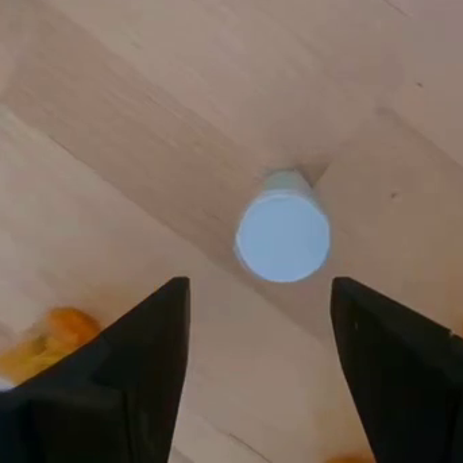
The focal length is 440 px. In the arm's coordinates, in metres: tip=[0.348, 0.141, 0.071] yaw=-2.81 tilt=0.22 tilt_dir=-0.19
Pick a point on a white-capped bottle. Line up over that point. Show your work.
White-capped bottle: at (282, 234)
Spot straight below the gripper: (279, 278)
Offset right in the image ≈ 0.000 m
Offset up in the image ≈ 0.013 m
Image right, in the arm's axes = (cos(yaw), sin(yaw)) = (cos(-2.81), sin(-2.81)) = (-0.946, -0.326)
Image up, in the arm's axes = (-sin(yaw), cos(yaw)) = (0.326, -0.946)
Move = offset right × image right + offset up × image up = 0.000 × (-0.946, -0.326) + 0.013 × (0.326, -0.946) = (0.004, -0.012) m
Goal = tip + move = (0.348, 0.141) + (0.004, -0.012) = (0.352, 0.129) m
Distance to move = √(0.004² + (-0.012)²) = 0.013 m
Lined up before the move (within 0.02 m)? 0.013 < 0.02, so yes
